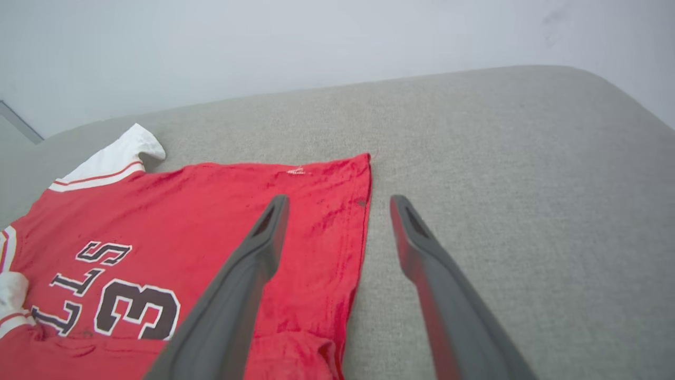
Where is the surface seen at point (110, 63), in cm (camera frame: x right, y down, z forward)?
(-55.3, -30.0, 61.1)

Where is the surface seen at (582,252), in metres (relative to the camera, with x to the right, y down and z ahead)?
(0.178, 0.048, 0.179)

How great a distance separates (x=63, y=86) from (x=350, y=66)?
2.606ft

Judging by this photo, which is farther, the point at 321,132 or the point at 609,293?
the point at 321,132

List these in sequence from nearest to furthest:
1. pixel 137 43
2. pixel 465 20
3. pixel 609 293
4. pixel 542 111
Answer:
pixel 609 293
pixel 542 111
pixel 465 20
pixel 137 43

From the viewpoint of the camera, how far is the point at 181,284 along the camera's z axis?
0.209m

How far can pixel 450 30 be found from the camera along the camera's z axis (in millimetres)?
494

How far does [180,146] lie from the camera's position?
36.5 cm

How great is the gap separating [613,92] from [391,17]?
368 mm

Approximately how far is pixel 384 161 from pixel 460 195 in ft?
0.261

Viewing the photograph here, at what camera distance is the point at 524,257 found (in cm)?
18.3

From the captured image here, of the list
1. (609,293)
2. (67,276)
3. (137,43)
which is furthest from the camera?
(137,43)

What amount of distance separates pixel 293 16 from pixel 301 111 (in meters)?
0.261

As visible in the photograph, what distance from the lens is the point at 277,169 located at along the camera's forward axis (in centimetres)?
28.0

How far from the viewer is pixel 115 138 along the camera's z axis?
44.4 cm

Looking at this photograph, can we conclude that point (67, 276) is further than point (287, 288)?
Yes

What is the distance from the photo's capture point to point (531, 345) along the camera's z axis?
0.497 feet

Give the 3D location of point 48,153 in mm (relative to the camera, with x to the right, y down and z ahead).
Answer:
(-543, -60, 461)

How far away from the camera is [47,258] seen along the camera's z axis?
254 mm

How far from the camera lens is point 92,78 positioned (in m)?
0.647

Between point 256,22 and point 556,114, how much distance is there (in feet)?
1.755

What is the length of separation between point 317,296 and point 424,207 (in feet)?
0.375

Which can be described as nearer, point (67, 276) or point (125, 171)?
point (67, 276)
